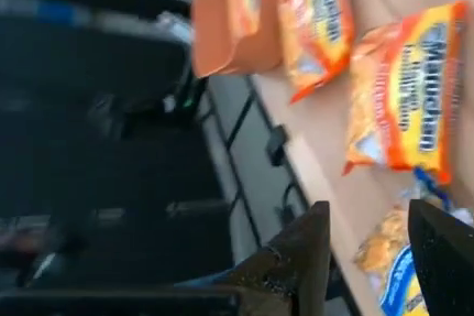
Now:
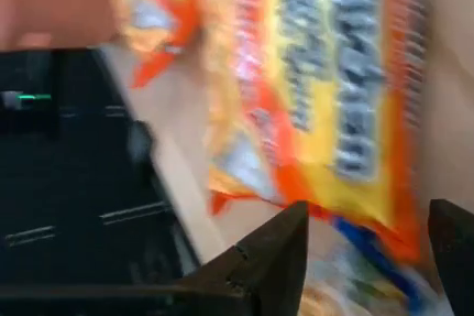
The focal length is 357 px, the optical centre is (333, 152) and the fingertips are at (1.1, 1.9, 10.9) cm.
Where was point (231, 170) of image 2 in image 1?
[363, 150]
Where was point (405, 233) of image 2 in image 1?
[447, 173]
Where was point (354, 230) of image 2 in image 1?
[423, 173]
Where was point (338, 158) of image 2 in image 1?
[420, 143]
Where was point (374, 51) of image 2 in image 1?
[438, 101]
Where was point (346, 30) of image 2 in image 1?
[428, 93]
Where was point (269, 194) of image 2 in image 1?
[382, 161]
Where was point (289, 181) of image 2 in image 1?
[393, 154]
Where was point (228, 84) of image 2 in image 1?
[366, 109]
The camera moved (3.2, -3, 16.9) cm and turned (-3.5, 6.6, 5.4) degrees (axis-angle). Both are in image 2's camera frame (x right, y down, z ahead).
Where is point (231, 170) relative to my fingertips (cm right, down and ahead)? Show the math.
Same point in image 1: (363, 150)
Lens distortion: small
Without the rotation = (363, 150) rotated by (3.5, -6.6, -5.4) degrees = (321, 127)
Shift in x = 321 − 231 = 90 px
Pixels from centre = 321 − 333 = -12 px
Depth = (focal length × move right − pixels from centre × move ahead) / shift = (357 × 3.2 − (-12) × 16.9) / 90 = (1142.4 − (-202.8)) / 90 = 1345.2 / 90 = 14.9 cm
Right of the camera = (x − centre x) × depth / focal length = (231 − 333) × 14.9 / 357 = -4.3 cm
Down from the camera = (y − centre y) × depth / focal length = (170 − 152) × 14.9 / 357 = 0.8 cm
From the fingertips = (right, down, depth) − fingertips = (-4.3, 0.8, 14.9) − (1.1, 1.9, 10.9) = (-5.4, -1.1, 4.0) cm
Between the fingers? no
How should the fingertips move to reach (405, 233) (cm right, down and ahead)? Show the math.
Same point in image 1: (447, 173)
Lens distortion: small
Without the rotation = (447, 173) rotated by (3.5, -6.6, -5.4) degrees = (403, 142)
Shift in y = 142 − 233 = -91 px
Pixels from centre = 142 − 152 = -10 px
Depth = (focal length × move down − pixels from centre × move ahead) / shift = (357 × (-3) − (-10) × 16.9) / (-91) = (-1071 − (-169)) / (-91) = -902 / (-91) = 9.9 cm
Right of the camera = (x − centre x) × depth / focal length = (405 − 333) × 9.9 / 357 = 2.0 cm
Down from the camera = (y − centre y) × depth / focal length = (233 − 152) × 9.9 / 357 = 2.2 cm
From the fingertips = (right, down, depth) − fingertips = (2.0, 2.2, 9.9) − (1.1, 1.9, 10.9) = (0.9, 0.3, -1.0) cm
Between the fingers? yes
